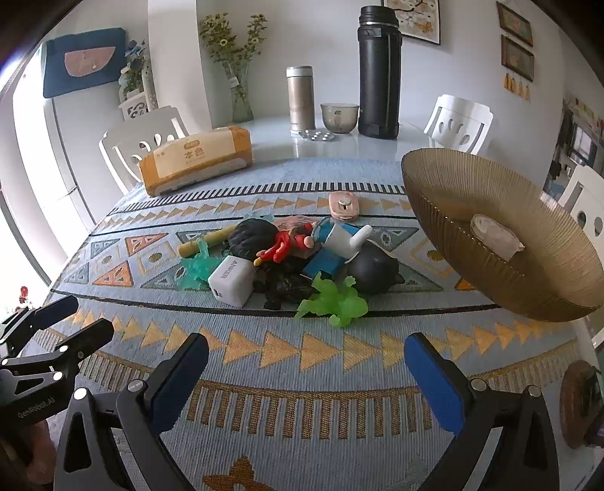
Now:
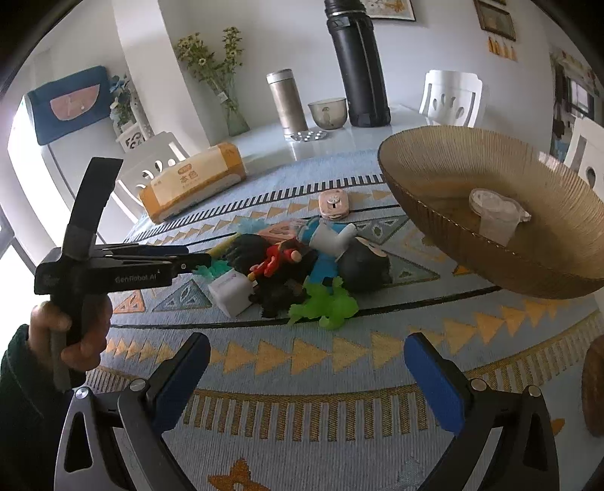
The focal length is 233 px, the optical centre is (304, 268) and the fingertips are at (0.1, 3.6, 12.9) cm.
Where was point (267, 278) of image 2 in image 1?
[275, 264]
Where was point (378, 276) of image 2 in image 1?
[391, 279]
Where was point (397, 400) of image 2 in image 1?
[405, 399]
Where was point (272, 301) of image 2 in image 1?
[277, 293]
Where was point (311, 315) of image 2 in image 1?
[320, 312]
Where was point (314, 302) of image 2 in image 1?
[323, 298]
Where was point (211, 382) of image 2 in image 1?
[209, 372]
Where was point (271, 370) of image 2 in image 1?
[277, 364]
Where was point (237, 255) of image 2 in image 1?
[244, 238]
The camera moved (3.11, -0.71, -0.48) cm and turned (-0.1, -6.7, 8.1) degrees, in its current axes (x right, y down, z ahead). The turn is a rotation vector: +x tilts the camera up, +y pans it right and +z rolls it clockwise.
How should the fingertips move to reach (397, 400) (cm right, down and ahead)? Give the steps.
Match in image 1: (405, 399)
Lens distortion: too large to triangulate
Depth by eye ≈ 11.3 cm
Right of the camera ≈ 5.4 cm
Down from the camera ≈ 7.7 cm
From the fingertips = (right, down, depth) − fingertips = (5.4, 7.7, 11.3) − (0.1, 3.6, 12.9) = (5.3, 4.1, -1.6) cm
Would closing now pinch that exact spot? no
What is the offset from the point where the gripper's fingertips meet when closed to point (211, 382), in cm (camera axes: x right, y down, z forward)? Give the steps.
Match in image 1: (209, 372)
Lens distortion: too large to triangulate
Depth by eye ≈ 14.8 cm
Right of the camera ≈ -6.9 cm
Down from the camera ≈ 8.4 cm
From the fingertips = (right, down, depth) − fingertips = (-6.9, 8.4, 14.8) − (0.1, 3.6, 12.9) = (-7.0, 4.8, 1.9) cm
Would closing now pinch that exact spot? no
